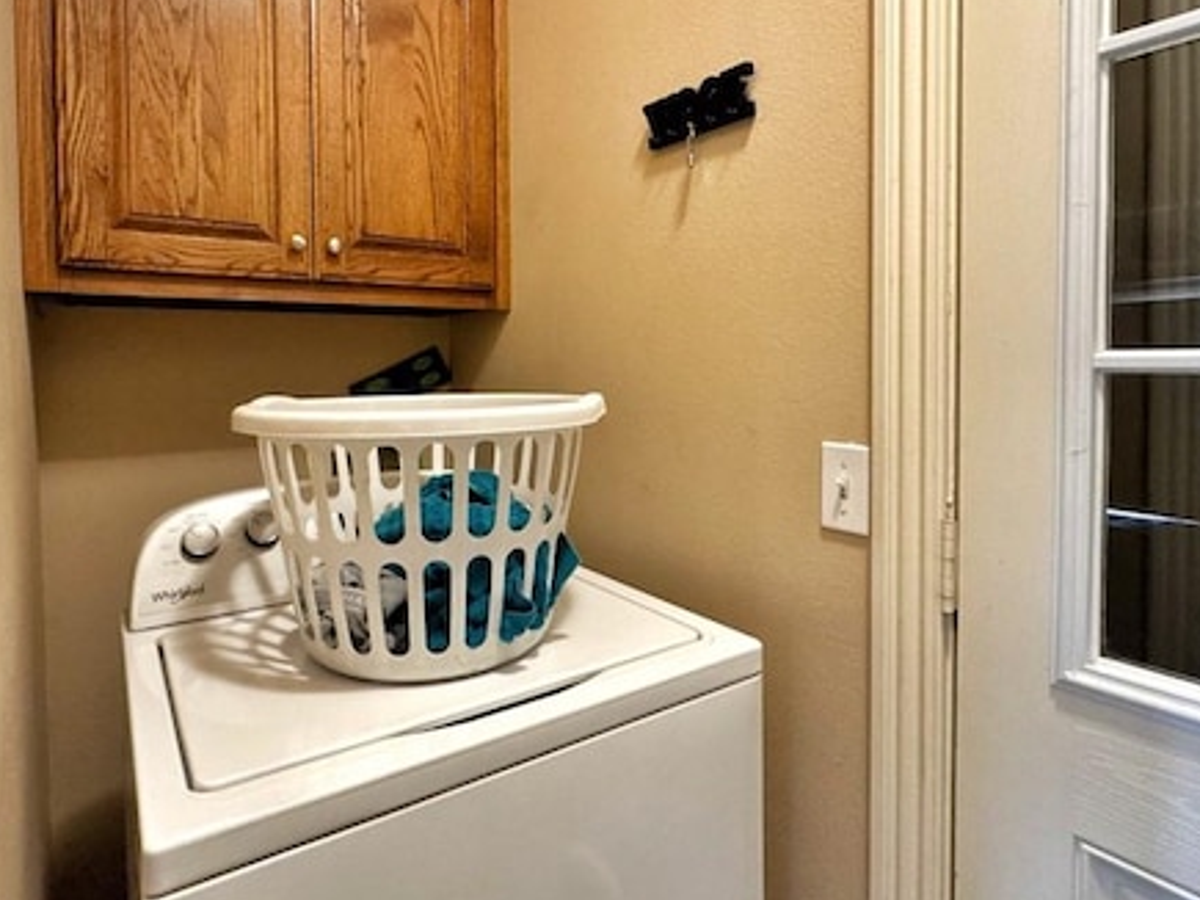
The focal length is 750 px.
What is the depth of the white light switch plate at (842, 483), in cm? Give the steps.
Edge pixels: (846, 442), (846, 535)
True size ≈ 12.0 cm
Apparent size = 535 - 442 = 93 px
Distance = focal length · true size / apparent size = 750 · 12.0 / 93 = 96.8 cm
